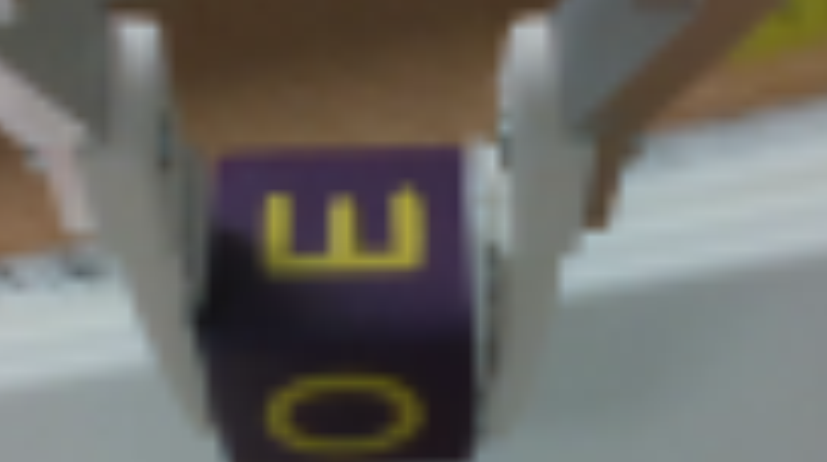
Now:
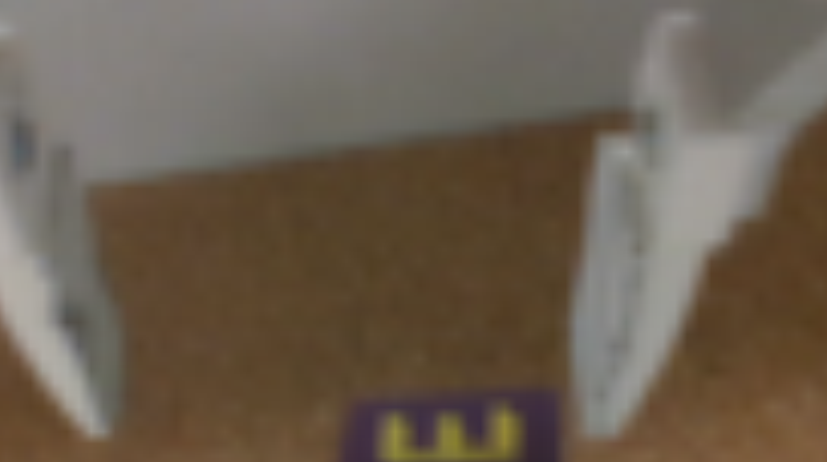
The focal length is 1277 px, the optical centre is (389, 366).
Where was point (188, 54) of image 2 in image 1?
out of view
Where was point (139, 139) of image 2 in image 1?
out of view
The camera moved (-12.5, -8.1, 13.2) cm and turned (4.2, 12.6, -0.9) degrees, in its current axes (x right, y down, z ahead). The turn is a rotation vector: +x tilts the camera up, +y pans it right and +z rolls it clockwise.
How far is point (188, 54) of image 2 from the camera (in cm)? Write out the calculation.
In image 1: out of view, so can't triangulate
Depth ~ 39.6 cm
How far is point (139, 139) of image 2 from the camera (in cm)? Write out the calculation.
In image 1: out of view, so can't triangulate
Depth ~ 41.2 cm
